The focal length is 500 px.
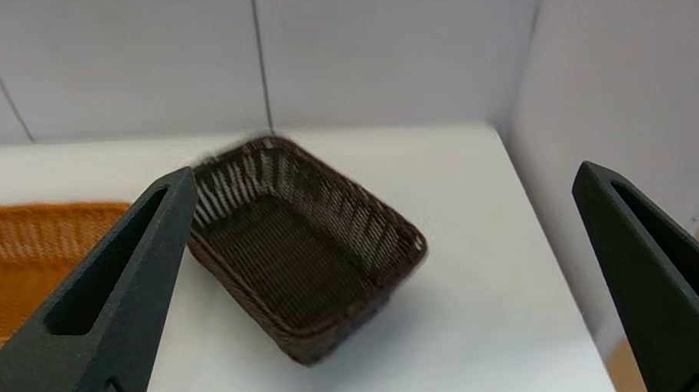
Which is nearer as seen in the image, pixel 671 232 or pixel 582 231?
pixel 671 232

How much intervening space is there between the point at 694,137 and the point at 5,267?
74.9 cm

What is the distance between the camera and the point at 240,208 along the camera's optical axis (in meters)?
0.68

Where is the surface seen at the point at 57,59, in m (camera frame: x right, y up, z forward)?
(-0.432, 0.203, 0.718)

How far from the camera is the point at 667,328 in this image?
8.8cm

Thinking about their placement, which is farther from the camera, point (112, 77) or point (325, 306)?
point (112, 77)

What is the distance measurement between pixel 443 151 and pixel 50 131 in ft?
2.12

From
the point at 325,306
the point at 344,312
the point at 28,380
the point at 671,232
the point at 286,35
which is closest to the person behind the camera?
the point at 28,380

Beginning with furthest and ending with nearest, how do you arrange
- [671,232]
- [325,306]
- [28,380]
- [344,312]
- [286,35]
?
1. [286,35]
2. [325,306]
3. [344,312]
4. [671,232]
5. [28,380]

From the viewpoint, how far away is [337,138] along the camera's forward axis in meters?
0.82

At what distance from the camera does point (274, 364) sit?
0.53 meters

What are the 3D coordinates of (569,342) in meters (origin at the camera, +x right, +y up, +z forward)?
(0.243, -0.163, 0.550)

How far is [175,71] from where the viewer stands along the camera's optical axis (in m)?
0.74

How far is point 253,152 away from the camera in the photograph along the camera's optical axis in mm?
656

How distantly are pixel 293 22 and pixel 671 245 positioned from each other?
2.186 ft

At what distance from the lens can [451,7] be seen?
2.270ft

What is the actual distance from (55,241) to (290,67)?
398 millimetres

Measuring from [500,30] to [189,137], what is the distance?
0.52 m

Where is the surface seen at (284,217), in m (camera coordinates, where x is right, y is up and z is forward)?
(-0.089, -0.029, 0.671)

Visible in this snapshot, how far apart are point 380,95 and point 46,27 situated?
492 mm

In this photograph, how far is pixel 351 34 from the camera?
71.2 centimetres

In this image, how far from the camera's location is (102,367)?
7.5 cm
